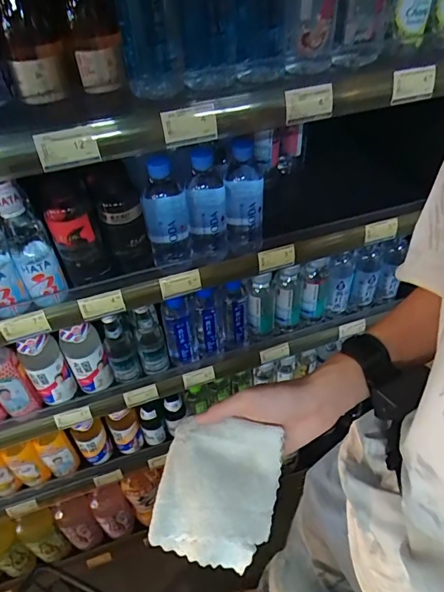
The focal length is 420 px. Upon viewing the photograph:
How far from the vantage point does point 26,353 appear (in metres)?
0.70

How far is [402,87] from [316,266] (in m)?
0.35

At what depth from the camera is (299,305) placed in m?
0.86

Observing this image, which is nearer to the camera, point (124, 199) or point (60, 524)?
point (124, 199)

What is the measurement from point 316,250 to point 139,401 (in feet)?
1.49

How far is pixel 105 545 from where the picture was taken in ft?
3.94

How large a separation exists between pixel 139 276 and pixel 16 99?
0.930 ft

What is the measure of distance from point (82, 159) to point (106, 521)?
38.65 inches

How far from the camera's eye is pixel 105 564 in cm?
120.6

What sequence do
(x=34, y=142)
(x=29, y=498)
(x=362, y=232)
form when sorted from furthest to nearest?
1. (x=29, y=498)
2. (x=362, y=232)
3. (x=34, y=142)

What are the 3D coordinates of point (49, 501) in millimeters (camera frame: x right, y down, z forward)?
(-408, 485, 995)

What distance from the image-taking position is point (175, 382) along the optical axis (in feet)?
2.81

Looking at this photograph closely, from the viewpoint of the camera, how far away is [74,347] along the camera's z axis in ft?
2.39

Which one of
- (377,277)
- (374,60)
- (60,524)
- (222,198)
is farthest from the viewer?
(60,524)

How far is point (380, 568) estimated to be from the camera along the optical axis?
45.2cm

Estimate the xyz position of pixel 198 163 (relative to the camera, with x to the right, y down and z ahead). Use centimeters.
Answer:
(-3.3, -18.5, 58.6)

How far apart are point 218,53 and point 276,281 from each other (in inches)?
16.76

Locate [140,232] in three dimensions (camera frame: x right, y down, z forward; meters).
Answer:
(-0.120, -0.093, 0.620)

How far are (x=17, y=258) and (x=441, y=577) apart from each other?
59.2 cm

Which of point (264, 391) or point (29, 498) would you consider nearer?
point (264, 391)

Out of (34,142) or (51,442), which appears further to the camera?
(51,442)

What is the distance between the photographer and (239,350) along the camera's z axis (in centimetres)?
86.6

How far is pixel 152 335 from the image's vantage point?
78.9cm
